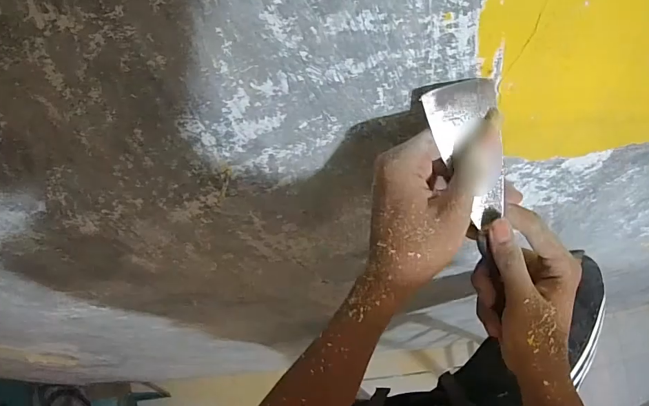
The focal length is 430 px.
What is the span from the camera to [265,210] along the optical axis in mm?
426

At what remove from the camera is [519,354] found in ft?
0.90

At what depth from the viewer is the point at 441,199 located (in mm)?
261

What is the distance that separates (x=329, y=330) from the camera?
0.30 metres

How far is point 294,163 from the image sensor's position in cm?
34.7

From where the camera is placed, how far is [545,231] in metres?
0.28

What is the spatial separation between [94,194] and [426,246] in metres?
0.29

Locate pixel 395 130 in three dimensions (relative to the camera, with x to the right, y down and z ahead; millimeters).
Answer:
(51, -54, 312)

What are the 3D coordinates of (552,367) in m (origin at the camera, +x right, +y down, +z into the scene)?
(0.165, 0.121, 0.262)

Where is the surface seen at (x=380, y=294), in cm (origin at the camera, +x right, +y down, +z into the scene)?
(3.7, 6.0, 27.6)

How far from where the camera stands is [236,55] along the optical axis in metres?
0.23

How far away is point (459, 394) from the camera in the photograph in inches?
20.86

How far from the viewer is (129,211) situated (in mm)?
389
